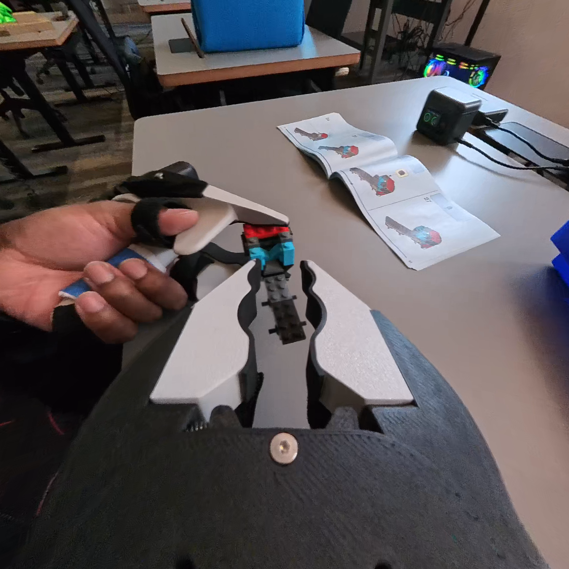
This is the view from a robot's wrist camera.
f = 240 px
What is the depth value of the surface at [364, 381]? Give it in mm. 69 mm
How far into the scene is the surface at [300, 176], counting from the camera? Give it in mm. 361 mm
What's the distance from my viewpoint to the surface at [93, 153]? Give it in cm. 202.5 cm
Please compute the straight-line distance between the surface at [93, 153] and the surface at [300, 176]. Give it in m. 2.523 m
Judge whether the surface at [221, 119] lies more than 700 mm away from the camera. no
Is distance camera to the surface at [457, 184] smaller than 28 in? yes
